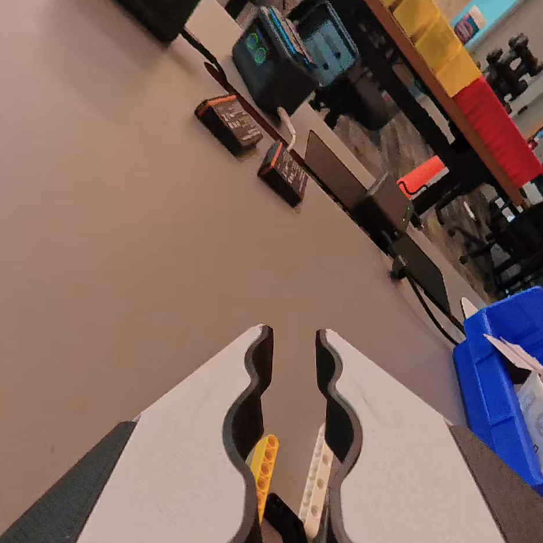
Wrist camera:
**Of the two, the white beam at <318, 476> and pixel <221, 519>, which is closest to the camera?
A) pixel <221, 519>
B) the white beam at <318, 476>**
A)

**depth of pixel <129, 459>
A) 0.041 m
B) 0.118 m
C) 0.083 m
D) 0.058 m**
C)

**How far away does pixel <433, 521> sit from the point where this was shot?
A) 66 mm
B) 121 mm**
A)

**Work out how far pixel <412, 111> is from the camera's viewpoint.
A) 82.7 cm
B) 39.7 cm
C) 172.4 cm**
C)

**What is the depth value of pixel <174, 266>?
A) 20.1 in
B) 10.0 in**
B)

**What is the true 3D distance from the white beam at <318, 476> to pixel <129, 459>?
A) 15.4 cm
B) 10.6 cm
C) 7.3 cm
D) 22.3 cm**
A)

